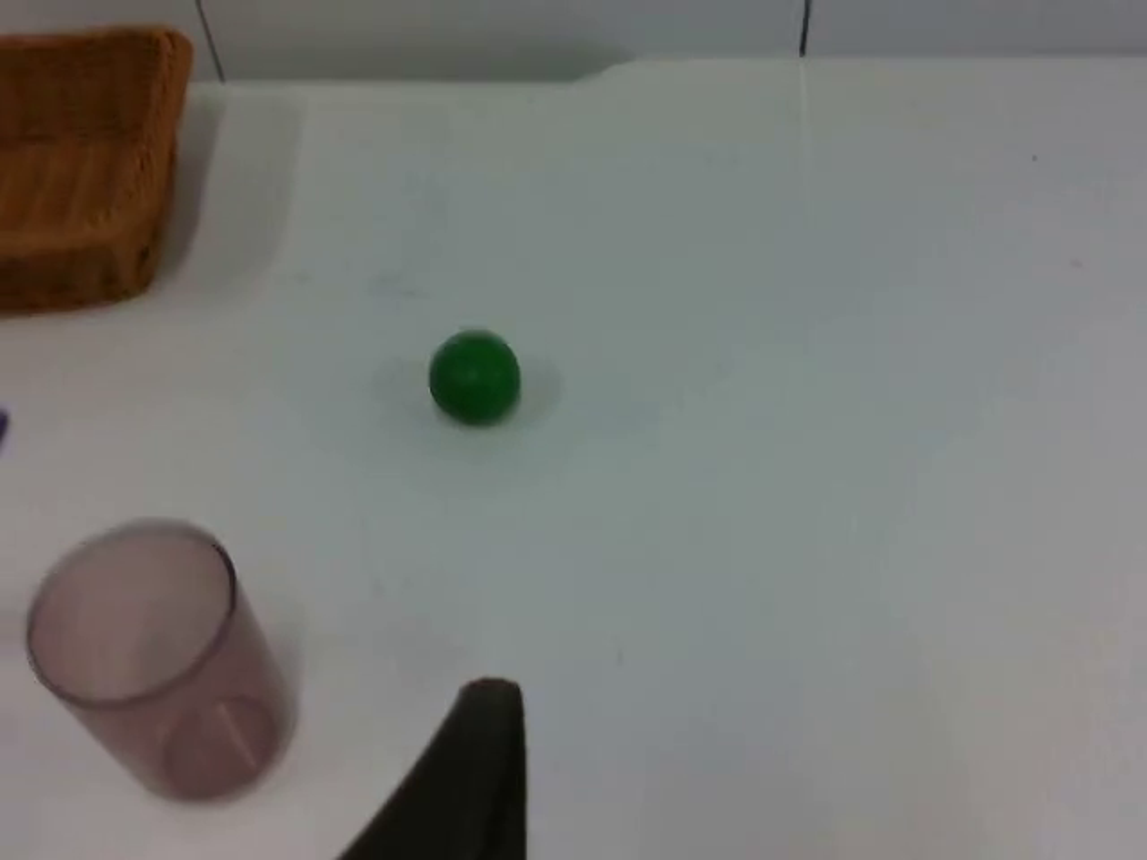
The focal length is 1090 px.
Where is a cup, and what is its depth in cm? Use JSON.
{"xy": [171, 654], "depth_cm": 42.3}
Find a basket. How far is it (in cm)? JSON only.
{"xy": [83, 162], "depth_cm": 68.7}
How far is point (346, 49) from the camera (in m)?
0.757
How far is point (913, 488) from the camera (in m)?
0.503
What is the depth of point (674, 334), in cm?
57.5
